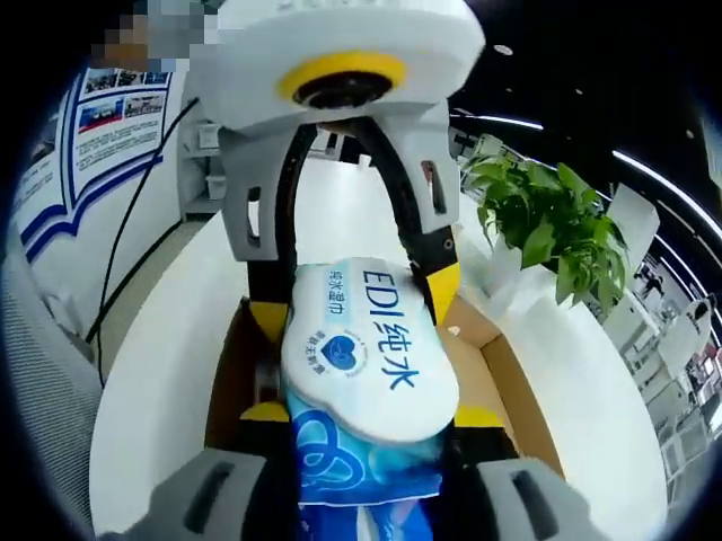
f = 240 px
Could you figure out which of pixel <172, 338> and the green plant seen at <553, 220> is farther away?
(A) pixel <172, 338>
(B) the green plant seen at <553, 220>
B
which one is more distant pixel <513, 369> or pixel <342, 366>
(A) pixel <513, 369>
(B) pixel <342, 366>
A
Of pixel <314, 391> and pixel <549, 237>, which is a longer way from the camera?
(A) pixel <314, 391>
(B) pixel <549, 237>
B
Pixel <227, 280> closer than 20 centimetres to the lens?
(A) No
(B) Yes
A
